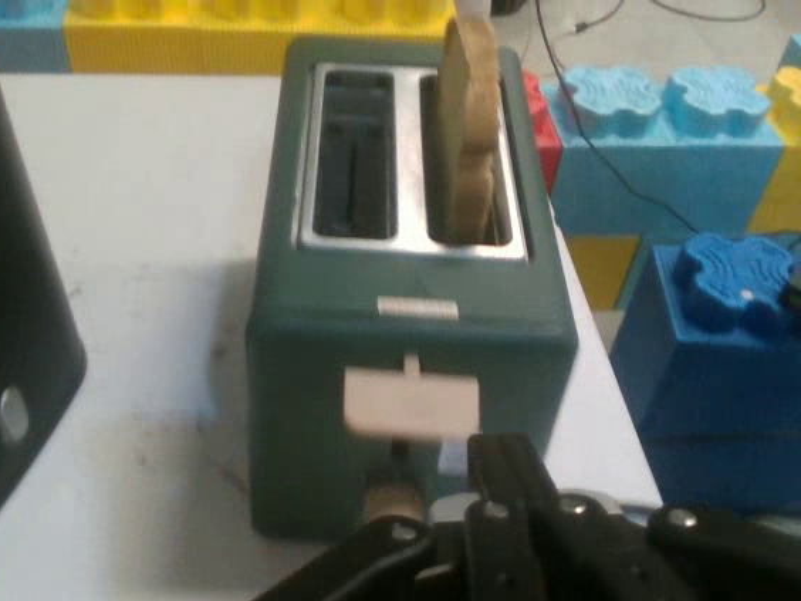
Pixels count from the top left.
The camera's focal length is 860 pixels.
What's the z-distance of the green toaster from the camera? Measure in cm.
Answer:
about 31.9 cm
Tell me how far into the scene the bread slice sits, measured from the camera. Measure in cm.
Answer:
about 34.0 cm
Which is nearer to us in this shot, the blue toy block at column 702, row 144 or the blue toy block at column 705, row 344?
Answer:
the blue toy block at column 705, row 344
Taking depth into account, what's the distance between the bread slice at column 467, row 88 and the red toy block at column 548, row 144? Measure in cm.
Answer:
about 81.4 cm
